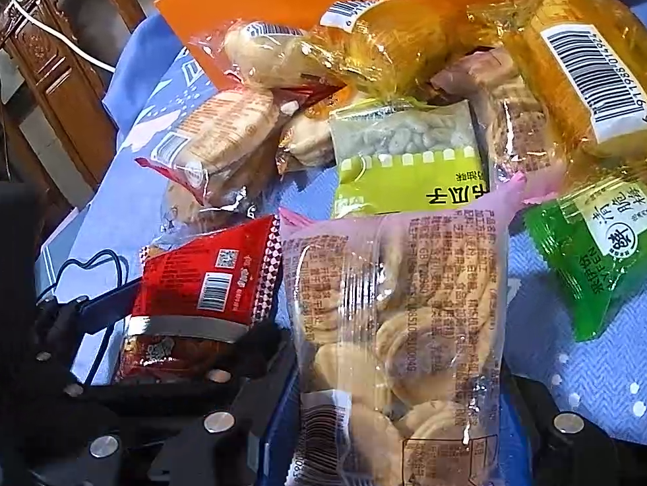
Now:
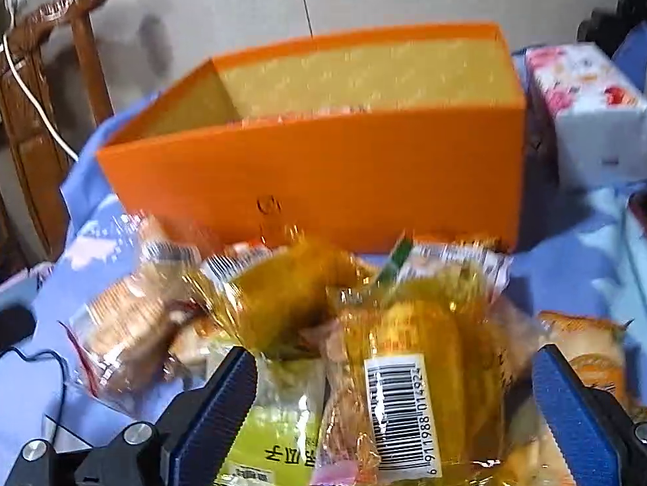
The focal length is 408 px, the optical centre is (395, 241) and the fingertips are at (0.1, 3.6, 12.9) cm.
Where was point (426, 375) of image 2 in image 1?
[604, 39]
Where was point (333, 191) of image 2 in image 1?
out of view
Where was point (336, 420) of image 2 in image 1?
[508, 127]
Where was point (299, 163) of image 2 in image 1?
out of view
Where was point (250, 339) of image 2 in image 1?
[389, 81]
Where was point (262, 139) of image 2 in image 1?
out of view
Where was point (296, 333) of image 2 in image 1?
[428, 83]
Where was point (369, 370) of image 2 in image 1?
[548, 37]
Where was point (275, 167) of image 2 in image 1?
out of view
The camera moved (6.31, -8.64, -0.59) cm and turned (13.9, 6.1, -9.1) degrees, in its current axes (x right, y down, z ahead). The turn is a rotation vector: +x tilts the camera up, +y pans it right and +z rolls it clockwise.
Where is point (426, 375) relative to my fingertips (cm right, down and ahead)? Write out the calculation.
Match in image 1: (604, 39)
Lens distortion: too large to triangulate
Depth ≈ 15.9 cm
Right of the camera ≈ 1.2 cm
Down from the camera ≈ 5.4 cm
From the fingertips = (right, down, depth) - fingertips = (1.2, 5.4, 15.9) - (0.1, 3.6, 12.9) = (1.1, 1.8, 3.0) cm
Between the fingers? no
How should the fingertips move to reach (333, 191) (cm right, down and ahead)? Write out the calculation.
Match in image 1: out of view, so can't triangulate
Depth ≈ 26.5 cm
Right of the camera = (x - centre x) · depth / focal length = (333 - 395) · 26.5 / 408 = -4.0 cm
Down from the camera = (y - centre y) · depth / focal length = (191 - 241) · 26.5 / 408 = -3.2 cm
From the fingertips = (right, down, depth) - fingertips = (-4.0, -3.2, 26.5) - (0.1, 3.6, 12.9) = (-4.1, -6.8, 13.6) cm
Between the fingers? no
